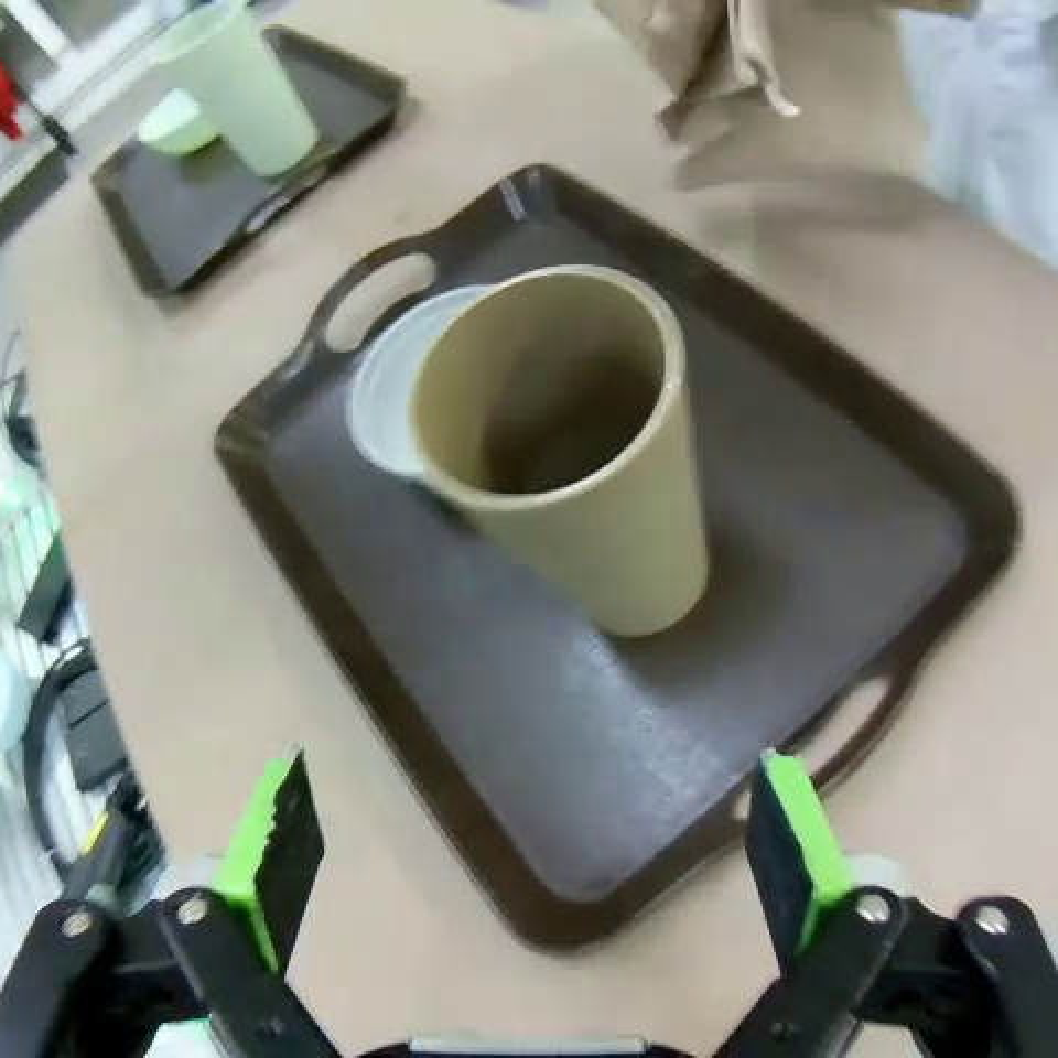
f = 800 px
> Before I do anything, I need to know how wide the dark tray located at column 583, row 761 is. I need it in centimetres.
Looks like 29.3 centimetres.
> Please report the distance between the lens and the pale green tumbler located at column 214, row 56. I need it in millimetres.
I'd estimate 510 millimetres.
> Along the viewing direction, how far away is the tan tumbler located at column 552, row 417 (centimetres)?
Looks like 32.0 centimetres.
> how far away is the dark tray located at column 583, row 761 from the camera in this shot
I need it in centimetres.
35.1 centimetres, roughly.
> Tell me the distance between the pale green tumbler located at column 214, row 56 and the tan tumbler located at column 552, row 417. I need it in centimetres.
That's roughly 45.6 centimetres.
